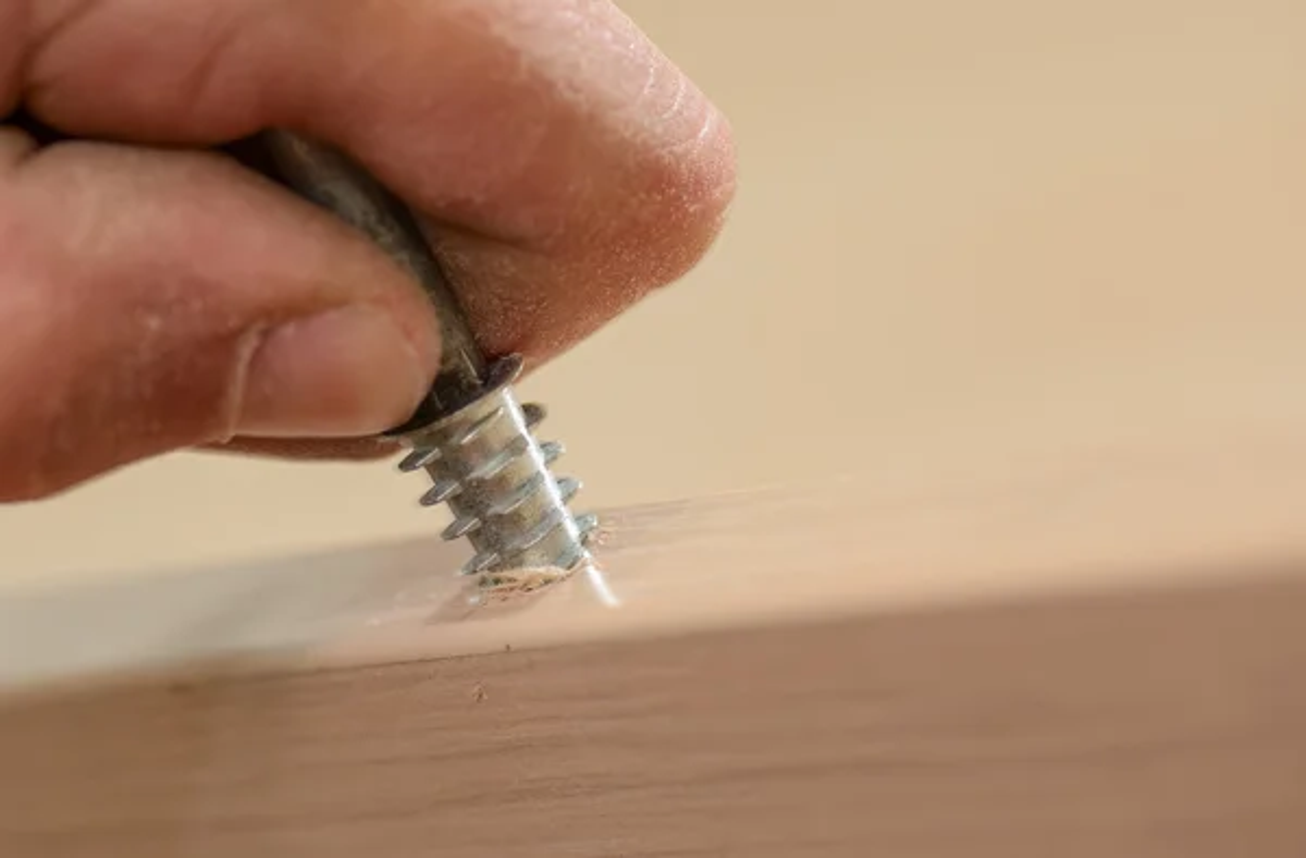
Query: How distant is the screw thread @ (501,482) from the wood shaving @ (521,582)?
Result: 8 mm
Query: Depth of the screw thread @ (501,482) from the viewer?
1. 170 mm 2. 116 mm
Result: 1. 170 mm
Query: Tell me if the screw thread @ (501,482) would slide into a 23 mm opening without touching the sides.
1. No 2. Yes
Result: 2. Yes
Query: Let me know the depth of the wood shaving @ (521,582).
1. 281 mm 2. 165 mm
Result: 2. 165 mm
